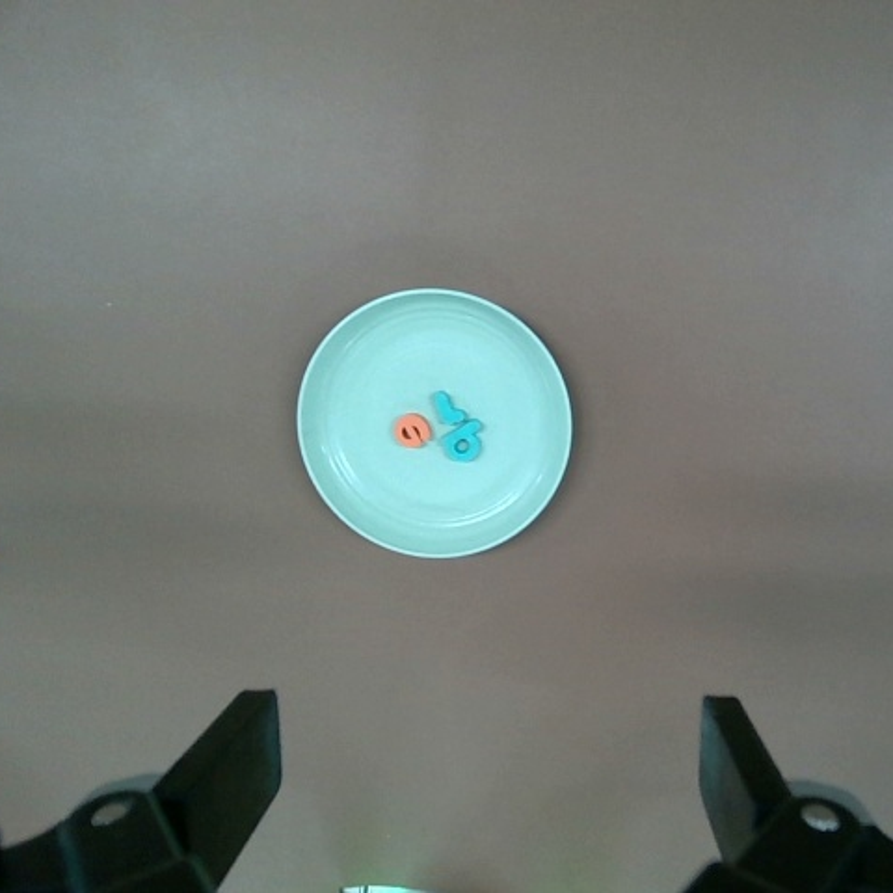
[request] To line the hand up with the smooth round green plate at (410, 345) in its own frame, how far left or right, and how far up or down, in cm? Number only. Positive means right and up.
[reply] [-8.3, 9.3]
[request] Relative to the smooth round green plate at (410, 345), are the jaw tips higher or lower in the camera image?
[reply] lower
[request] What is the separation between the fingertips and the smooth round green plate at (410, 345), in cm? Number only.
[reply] 39.5
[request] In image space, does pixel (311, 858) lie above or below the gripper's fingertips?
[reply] below
